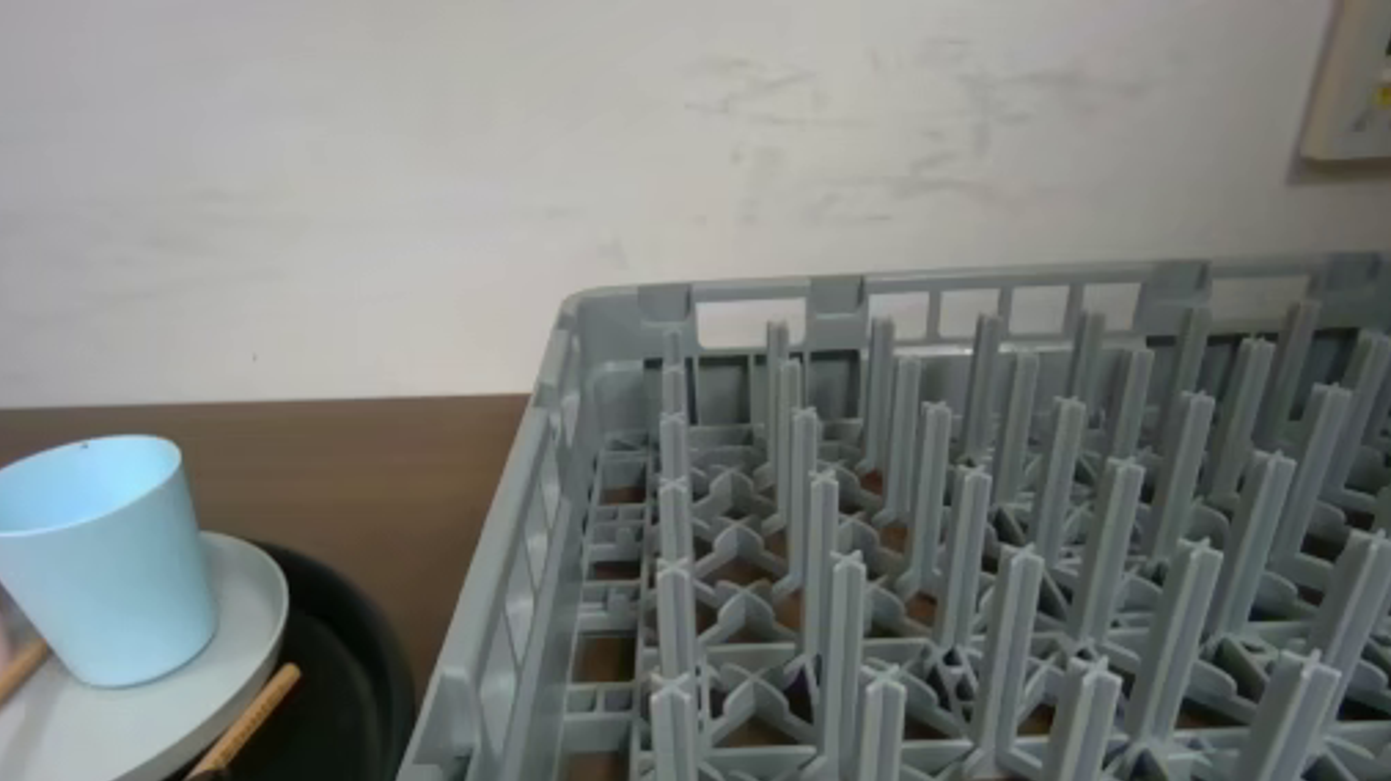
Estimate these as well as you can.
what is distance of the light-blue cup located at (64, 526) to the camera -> 318 mm
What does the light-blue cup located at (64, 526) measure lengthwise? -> 100 mm
